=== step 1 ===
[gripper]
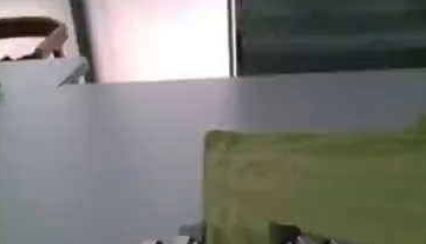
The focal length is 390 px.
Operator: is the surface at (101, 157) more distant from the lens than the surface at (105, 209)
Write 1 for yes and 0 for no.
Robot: 1
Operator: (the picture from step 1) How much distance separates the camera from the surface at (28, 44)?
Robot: About 186.2 cm
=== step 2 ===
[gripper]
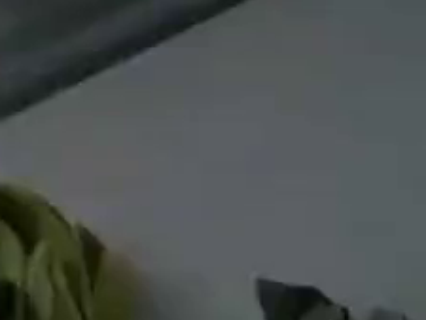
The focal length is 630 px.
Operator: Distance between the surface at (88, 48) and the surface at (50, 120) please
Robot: About 61.7 cm
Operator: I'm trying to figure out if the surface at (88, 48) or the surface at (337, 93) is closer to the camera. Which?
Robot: The surface at (337, 93)
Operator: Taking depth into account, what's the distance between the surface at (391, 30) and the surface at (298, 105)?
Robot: About 10.4 cm
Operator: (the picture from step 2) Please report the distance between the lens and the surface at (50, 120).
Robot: About 53.1 cm
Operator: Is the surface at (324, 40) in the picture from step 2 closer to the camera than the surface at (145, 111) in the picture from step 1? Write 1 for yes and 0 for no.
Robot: 1
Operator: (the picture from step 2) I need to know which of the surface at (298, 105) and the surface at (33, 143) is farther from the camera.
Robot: The surface at (33, 143)
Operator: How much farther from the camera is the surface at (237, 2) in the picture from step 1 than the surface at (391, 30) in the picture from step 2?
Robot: 65.4 cm
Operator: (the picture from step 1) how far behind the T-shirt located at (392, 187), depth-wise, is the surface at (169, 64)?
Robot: About 150.7 cm
